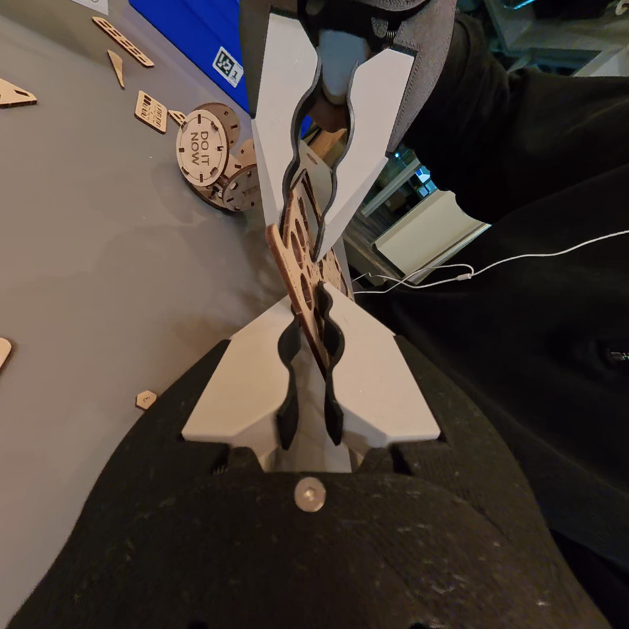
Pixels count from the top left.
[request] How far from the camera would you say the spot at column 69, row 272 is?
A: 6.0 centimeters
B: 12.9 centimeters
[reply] B
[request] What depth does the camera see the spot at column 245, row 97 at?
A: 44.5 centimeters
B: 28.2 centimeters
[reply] A
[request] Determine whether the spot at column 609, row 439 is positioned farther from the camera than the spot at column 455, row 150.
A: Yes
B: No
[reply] B
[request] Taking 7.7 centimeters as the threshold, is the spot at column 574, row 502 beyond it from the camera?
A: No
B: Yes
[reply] B
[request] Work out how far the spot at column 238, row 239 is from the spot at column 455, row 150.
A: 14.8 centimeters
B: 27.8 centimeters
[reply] B
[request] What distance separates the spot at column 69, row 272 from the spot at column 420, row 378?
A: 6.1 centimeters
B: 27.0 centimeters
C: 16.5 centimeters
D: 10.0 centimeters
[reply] C
